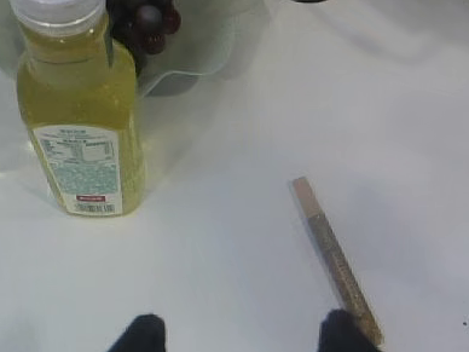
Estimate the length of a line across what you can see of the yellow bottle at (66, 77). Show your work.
Real size ≈ 5.9 cm
Opposite edges: (17, 82), (134, 71)
Size in the image = √((134 − 17)² + (82 − 71)²) = 118 px
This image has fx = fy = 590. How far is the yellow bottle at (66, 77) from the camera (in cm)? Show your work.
Distance from the camera = focal length × real size / size in the image = 590 × 5.9 / 118 = 29.5 cm
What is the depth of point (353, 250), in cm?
43.1
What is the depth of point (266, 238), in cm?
42.8
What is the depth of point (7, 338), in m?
0.383
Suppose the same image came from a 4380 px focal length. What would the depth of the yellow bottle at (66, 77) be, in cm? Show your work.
Distance from the camera = focal length × real size / size in the image = 4380 × 5.9 / 118 = 219.0 cm
